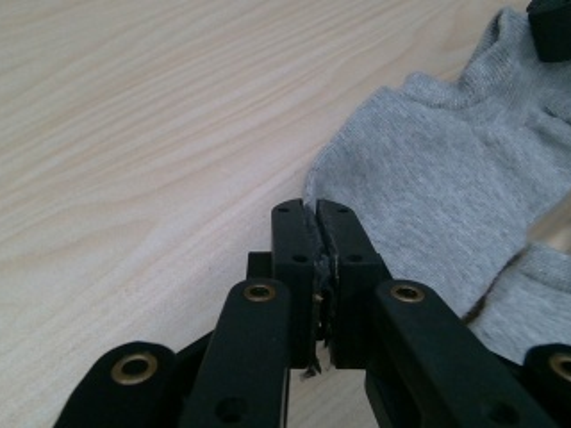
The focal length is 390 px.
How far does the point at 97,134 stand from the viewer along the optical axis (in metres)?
0.188

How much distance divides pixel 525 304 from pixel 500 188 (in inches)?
2.04

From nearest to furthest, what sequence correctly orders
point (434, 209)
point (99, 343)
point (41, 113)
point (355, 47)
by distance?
point (99, 343) < point (434, 209) < point (41, 113) < point (355, 47)

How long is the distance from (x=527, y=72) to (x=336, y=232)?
0.141 metres

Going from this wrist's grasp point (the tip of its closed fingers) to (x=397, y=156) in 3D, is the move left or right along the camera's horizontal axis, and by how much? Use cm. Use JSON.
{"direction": "right", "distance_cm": 4.1}

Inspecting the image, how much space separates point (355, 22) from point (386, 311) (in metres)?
0.231

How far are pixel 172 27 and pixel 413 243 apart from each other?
19.5 centimetres

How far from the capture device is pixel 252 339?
0.061 meters

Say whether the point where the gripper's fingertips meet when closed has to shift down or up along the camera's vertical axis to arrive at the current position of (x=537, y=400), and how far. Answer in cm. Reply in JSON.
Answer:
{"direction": "down", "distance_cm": 1.9}

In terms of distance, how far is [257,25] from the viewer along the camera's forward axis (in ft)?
0.796

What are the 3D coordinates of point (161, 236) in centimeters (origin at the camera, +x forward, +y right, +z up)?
(15.9, -5.1, -0.9)

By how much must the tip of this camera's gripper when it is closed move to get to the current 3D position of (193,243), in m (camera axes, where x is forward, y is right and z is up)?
(0.045, -0.045, -0.005)

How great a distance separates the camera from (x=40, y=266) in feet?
0.491

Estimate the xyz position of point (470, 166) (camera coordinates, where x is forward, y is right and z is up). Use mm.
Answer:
(171, 81, 21)

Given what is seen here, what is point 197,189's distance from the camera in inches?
6.80

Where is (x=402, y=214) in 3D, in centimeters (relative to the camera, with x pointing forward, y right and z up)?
(15.6, 4.7, 0.0)

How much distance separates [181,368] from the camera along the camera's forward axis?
6.1 centimetres

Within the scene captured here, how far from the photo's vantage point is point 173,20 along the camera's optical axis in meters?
0.241

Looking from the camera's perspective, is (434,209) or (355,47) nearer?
(434,209)

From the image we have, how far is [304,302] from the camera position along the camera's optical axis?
8.1cm

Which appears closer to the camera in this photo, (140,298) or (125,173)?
(140,298)

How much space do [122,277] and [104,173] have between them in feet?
0.176

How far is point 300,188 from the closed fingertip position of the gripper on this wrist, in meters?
0.066

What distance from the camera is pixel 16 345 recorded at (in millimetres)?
134

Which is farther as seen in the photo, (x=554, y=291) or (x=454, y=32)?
(x=454, y=32)

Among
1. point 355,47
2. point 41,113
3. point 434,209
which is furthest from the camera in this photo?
point 355,47
